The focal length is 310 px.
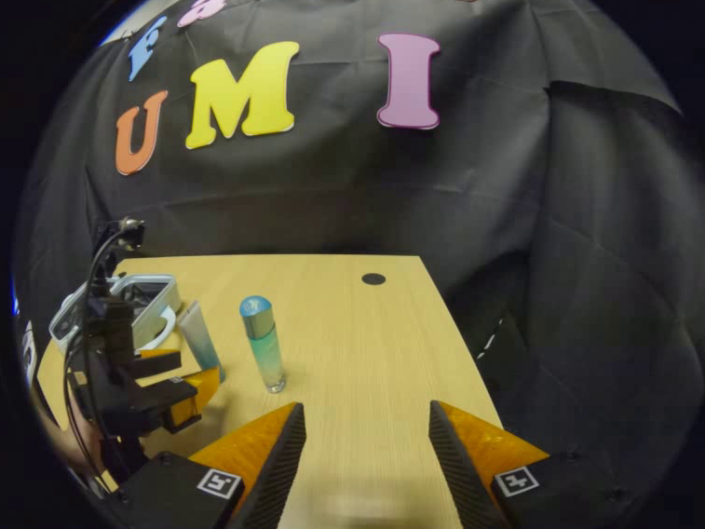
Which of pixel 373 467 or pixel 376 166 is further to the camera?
pixel 376 166

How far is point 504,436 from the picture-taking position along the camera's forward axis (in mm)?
90

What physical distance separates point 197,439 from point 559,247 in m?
0.92

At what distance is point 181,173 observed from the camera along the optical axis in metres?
0.73

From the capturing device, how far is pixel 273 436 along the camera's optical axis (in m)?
0.10

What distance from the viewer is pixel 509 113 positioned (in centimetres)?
63.0

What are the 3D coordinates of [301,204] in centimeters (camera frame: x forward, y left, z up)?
(75.0, 13.4, 17.9)

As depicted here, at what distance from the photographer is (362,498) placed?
0.635 ft

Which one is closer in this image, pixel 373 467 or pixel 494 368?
pixel 373 467

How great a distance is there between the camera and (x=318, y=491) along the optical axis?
0.661ft

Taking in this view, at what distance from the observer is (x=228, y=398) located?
1.055ft

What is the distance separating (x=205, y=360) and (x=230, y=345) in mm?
120

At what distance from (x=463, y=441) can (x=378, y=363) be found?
0.31 meters

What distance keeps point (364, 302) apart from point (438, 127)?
52.9 centimetres

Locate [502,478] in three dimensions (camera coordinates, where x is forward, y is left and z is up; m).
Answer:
(0.057, -0.044, -0.072)

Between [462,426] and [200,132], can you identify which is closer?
[462,426]

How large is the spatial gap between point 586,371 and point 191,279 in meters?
1.06

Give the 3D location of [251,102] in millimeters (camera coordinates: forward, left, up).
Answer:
(636, 268, 486)

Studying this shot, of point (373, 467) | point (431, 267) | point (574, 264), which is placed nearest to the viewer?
point (373, 467)

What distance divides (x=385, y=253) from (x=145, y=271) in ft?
2.33

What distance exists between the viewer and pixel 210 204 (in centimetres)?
76.2

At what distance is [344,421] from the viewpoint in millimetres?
294

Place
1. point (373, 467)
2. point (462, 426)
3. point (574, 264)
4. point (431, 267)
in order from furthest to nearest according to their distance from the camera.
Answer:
point (431, 267)
point (574, 264)
point (373, 467)
point (462, 426)
